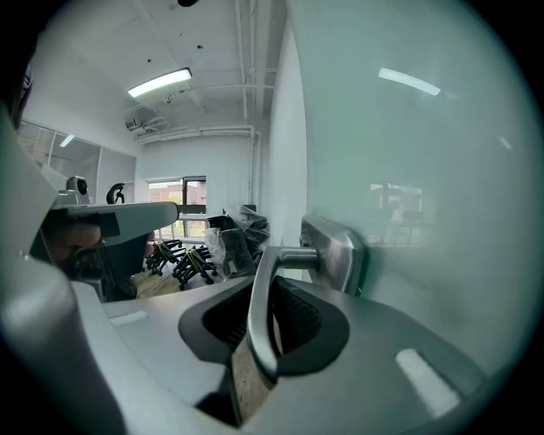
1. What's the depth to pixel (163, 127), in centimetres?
262.7cm
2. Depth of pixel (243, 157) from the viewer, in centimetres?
327.4cm
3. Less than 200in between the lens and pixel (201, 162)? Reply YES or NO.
YES
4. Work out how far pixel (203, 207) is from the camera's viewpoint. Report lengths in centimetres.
321.3cm
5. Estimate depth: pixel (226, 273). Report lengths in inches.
55.0in
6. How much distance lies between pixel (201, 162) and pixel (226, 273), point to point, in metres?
3.097m
